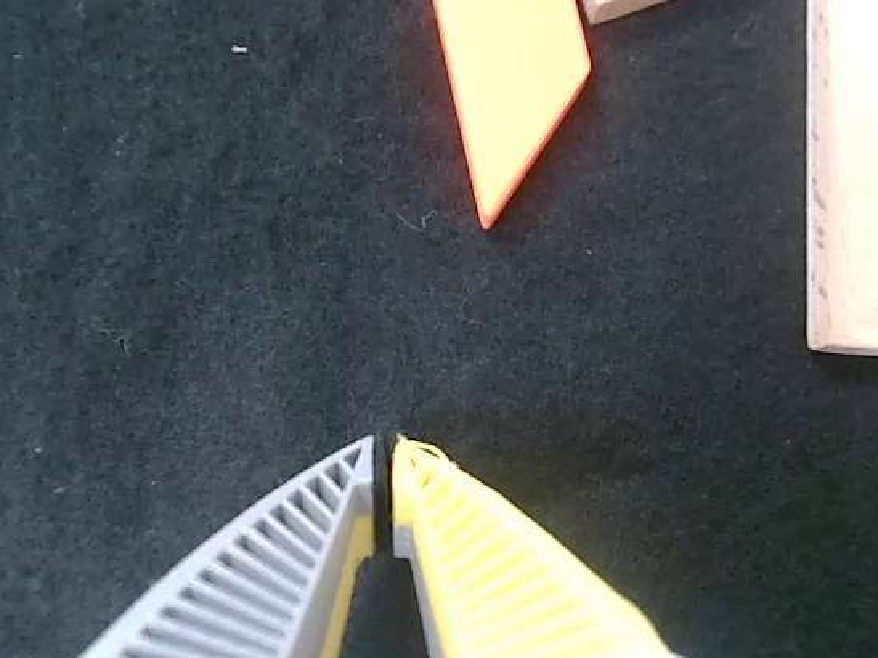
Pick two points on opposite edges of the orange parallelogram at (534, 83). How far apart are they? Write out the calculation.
Real size ≈ 2.4 cm
Opposite edges: (455, 100), (590, 72)
Size in pixels = √((590 - 455)² + (100 - 72)²) = 138 px
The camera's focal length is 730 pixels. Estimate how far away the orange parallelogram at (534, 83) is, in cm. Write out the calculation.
Distance from the camera = focal length · real size / size in pixels = 730 · 2.4 / 138 = 12.7 cm
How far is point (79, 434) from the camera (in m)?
0.136
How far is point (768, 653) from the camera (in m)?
0.126
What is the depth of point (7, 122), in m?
0.143
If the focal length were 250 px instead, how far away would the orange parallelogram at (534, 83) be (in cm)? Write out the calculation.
Distance from the camera = focal length · real size / size in pixels = 250 · 2.4 / 138 = 4.3 cm
